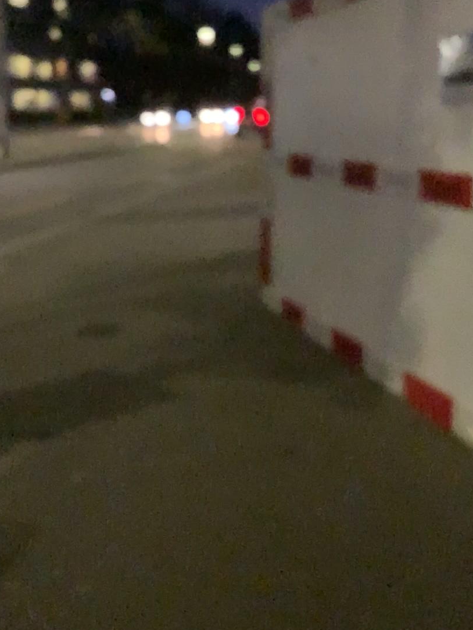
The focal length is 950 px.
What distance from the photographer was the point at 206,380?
496 cm

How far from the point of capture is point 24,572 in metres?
2.96

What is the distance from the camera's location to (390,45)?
449 centimetres

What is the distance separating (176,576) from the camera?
292 centimetres

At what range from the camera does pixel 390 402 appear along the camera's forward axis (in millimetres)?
4638

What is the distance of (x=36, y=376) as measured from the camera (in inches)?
198

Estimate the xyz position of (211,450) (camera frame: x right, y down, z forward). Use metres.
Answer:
(-0.10, 0.55, 3.97)

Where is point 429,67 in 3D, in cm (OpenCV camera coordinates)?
(85, -109, 412)

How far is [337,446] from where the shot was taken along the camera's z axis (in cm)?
401

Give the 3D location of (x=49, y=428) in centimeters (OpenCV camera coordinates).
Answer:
(-82, 50, 424)

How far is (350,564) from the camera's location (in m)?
2.98

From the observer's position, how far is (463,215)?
393 cm
